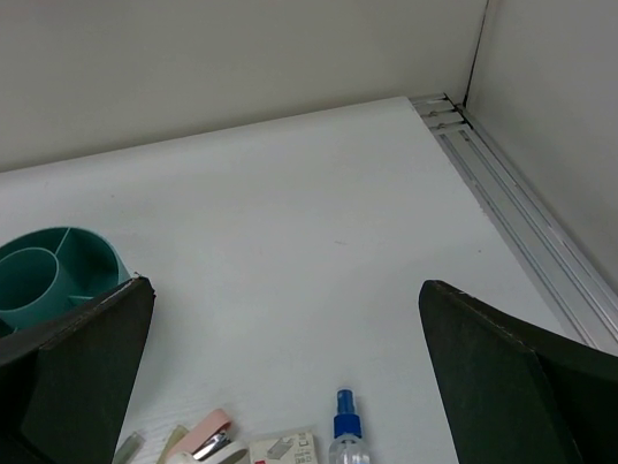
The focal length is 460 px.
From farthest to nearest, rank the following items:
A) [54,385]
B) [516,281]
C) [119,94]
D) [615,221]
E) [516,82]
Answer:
1. [516,82]
2. [119,94]
3. [615,221]
4. [516,281]
5. [54,385]

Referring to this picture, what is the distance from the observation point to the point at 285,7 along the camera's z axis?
543mm

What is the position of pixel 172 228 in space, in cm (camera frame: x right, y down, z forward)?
(-16.5, -0.4, 53.7)

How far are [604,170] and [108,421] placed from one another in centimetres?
55.9

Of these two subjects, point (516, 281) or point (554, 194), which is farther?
point (554, 194)

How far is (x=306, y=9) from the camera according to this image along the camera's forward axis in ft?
1.813

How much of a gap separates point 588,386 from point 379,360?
1.234ft

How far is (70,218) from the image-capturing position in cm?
55.0

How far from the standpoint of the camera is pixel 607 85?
0.483 meters

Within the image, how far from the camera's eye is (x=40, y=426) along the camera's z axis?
82 millimetres

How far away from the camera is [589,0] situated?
47.7 cm

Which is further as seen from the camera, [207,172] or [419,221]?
[207,172]

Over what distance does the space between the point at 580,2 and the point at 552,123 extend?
136 mm

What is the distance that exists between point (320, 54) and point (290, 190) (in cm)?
19.3

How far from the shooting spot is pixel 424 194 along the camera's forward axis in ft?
1.847

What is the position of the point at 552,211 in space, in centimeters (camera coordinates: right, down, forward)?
(31.4, -2.7, 59.9)

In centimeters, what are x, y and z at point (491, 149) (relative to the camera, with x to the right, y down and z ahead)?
(25.8, -11.7, 65.2)

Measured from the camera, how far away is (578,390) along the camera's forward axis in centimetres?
7.1

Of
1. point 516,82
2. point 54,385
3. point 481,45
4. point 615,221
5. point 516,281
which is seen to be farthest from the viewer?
point 481,45

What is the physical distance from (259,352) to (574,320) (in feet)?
1.047

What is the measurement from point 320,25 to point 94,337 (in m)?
0.554

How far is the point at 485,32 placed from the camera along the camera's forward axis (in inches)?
25.43
